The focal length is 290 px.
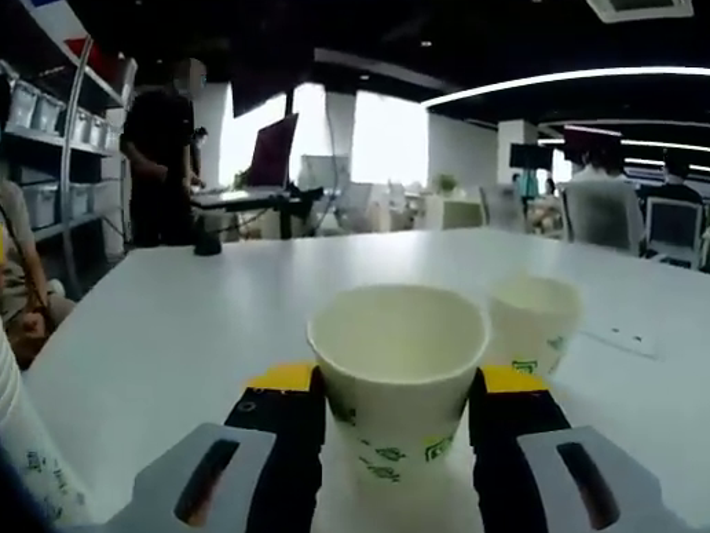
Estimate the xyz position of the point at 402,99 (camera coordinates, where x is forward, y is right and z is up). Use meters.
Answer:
(4.992, 0.868, 3.256)

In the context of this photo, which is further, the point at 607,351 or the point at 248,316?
the point at 248,316

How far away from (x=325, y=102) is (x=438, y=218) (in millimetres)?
2794

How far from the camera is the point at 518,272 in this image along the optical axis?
48.6 cm

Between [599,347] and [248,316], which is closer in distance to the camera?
[599,347]

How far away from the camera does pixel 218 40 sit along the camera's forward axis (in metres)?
2.700

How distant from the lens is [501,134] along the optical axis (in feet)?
17.012

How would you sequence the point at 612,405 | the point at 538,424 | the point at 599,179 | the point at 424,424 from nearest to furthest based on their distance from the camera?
the point at 538,424 → the point at 424,424 → the point at 612,405 → the point at 599,179

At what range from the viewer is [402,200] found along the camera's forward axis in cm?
442.2

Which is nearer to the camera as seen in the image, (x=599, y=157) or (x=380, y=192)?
(x=599, y=157)

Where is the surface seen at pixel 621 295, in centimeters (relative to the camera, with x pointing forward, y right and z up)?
(32.0, 41.9, -6.2)

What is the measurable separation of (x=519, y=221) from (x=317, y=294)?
1.812 metres

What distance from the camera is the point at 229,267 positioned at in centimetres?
51.4

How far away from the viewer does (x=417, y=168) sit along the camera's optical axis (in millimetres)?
5419

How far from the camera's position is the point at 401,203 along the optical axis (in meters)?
4.422

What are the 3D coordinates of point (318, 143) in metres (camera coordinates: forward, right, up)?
(4.582, -0.654, 2.038)

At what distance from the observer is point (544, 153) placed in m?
3.071

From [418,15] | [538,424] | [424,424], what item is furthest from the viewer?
[418,15]

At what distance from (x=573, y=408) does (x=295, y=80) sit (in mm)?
873

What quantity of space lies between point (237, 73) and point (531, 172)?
12.104 feet

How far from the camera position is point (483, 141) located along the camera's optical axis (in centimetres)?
548.4

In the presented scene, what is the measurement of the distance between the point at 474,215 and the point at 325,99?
315.7 cm

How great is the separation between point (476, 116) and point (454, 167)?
129.9 centimetres
